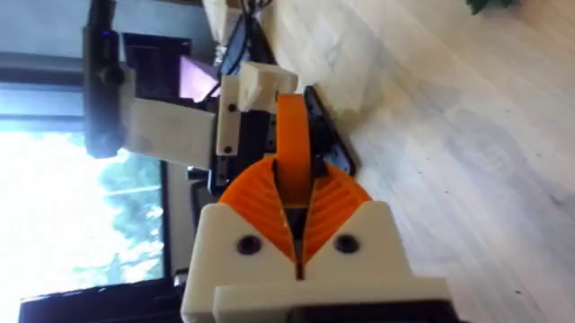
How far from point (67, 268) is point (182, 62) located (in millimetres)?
2971

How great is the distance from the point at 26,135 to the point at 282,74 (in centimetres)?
488.6

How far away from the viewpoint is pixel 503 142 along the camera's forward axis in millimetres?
267

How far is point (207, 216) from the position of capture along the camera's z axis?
0.463ft

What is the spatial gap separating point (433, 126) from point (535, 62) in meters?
0.11

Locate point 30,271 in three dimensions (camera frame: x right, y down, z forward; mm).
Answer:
(-2873, 1265, 3624)

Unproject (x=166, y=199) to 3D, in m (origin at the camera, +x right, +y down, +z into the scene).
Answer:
(-1.569, 0.535, 4.137)

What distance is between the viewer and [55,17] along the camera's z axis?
327.1cm

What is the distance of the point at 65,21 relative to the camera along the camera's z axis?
3.33 m

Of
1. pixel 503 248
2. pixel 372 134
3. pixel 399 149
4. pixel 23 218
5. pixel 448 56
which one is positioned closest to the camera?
pixel 503 248

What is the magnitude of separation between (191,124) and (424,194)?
253 millimetres

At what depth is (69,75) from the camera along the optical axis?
3.67m

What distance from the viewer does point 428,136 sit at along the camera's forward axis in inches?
13.50

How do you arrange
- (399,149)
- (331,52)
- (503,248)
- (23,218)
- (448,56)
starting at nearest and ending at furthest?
(503,248) → (448,56) → (399,149) → (331,52) → (23,218)

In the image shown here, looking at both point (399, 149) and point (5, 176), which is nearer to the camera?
point (399, 149)

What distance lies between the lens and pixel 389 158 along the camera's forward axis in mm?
400

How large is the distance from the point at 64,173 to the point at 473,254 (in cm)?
473.4

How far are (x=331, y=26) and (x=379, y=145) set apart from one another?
0.24 metres

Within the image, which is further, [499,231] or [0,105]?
[0,105]

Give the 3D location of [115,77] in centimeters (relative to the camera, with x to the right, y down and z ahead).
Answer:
(-17.4, -7.9, 32.4)

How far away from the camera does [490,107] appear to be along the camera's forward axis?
0.914 feet

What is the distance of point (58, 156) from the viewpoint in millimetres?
4035

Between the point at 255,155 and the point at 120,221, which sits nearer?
the point at 255,155
